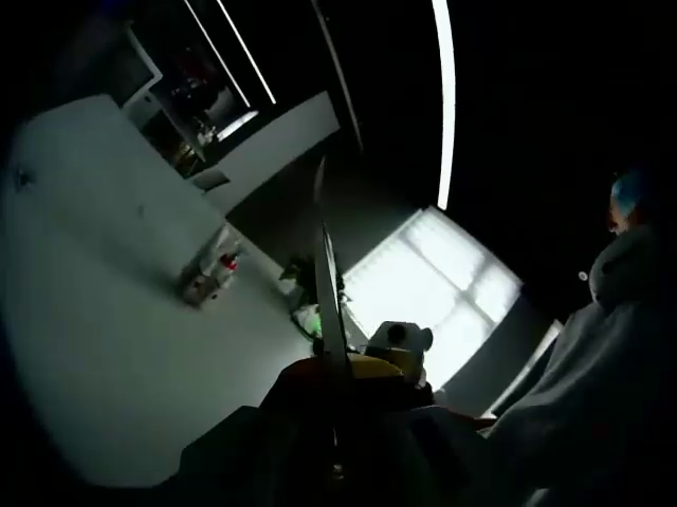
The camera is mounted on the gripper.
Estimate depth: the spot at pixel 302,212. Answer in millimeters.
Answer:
approximately 3264 mm
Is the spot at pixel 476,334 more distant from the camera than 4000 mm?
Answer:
no
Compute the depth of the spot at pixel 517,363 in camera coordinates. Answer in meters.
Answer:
approximately 1.770 m
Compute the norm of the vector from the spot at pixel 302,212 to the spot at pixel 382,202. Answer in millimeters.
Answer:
approximately 1193 mm
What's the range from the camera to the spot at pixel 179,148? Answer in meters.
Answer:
approximately 3.124 m
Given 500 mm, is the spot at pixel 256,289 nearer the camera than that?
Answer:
no
